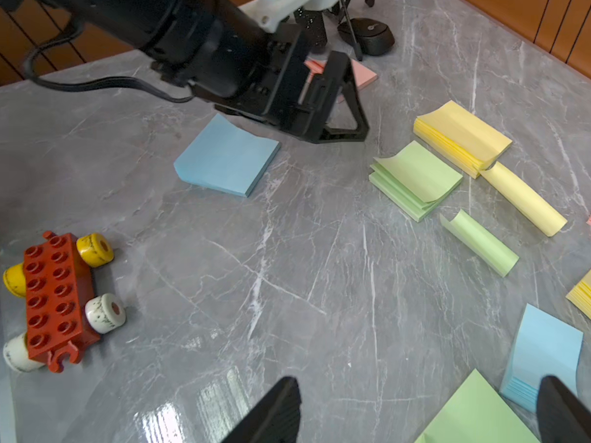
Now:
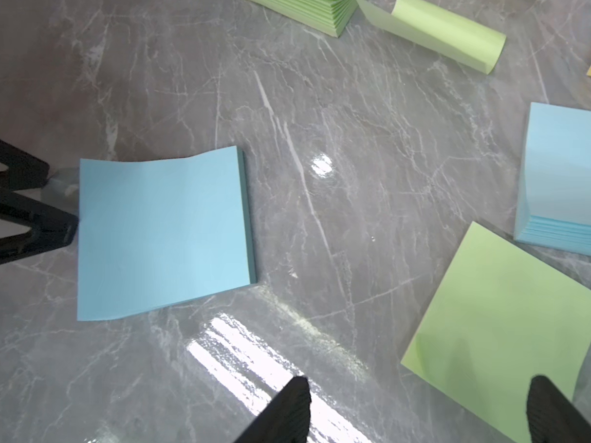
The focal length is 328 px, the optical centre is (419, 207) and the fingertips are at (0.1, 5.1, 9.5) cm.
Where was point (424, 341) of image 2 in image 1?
out of view
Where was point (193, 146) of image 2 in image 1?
[313, 257]
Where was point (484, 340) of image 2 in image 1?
out of view
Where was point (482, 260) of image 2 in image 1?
[475, 399]
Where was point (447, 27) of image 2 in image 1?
[485, 239]
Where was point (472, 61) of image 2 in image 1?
[496, 265]
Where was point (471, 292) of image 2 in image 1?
[464, 420]
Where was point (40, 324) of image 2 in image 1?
[177, 338]
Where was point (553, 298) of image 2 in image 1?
out of view
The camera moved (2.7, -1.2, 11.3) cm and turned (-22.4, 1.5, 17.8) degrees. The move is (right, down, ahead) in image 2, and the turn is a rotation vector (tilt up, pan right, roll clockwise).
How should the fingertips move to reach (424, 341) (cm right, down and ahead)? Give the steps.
Match in image 1: out of view, so can't triangulate
Depth ≈ 15.4 cm
Right of the camera ≈ 0.2 cm
Down from the camera ≈ 5.9 cm
Offset = (right, down, depth) - fingertips = (0.2, 5.9, 15.4) - (0.1, 5.1, 9.5) = (0.1, 0.8, 5.9) cm
Would closing now pinch that exact spot? no
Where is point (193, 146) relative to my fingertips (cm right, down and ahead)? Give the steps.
Match in image 1: (313, 257)
Lens distortion: small
With the camera's turn undone = (313, 257) rotated by (22.4, -1.5, -17.8) degrees = (304, 161)
Parallax in x = 304 - 193 = 111 px
Pixels from centre = 304 - 419 = -115 px
Depth = (focal length × move right - pixels from centre × move ahead) / parallax = (328 × 2.7 - (-115) × 11.3) / 111 = (885.6 - (-1299.5)) / 111 = 2185.1 / 111 = 19.7 cm
Right of the camera ≈ -13.6 cm
Down from the camera ≈ -3.4 cm
Offset = (right, down, depth) - fingertips = (-13.6, -3.4, 19.7) - (0.1, 5.1, 9.5) = (-13.7, -8.5, 10.2) cm
Would closing now pinch that exact spot? no
